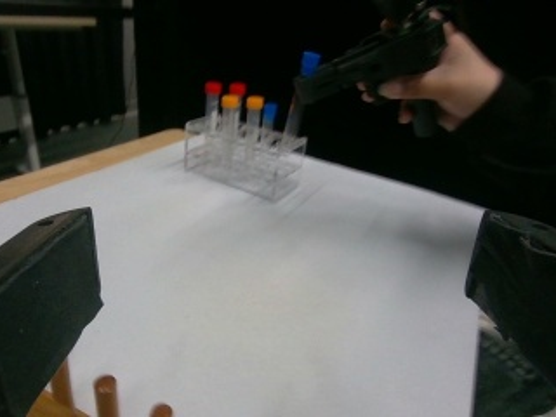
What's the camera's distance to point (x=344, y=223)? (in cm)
~48.6 cm.
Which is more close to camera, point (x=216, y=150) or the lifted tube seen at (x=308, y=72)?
The lifted tube seen at (x=308, y=72).
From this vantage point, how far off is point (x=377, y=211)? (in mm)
~528 mm.
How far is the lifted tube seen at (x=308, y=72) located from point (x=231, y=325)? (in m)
~0.258 m.
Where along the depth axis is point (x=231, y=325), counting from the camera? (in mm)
~308 mm.
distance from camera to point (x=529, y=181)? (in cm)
~40.7 cm.
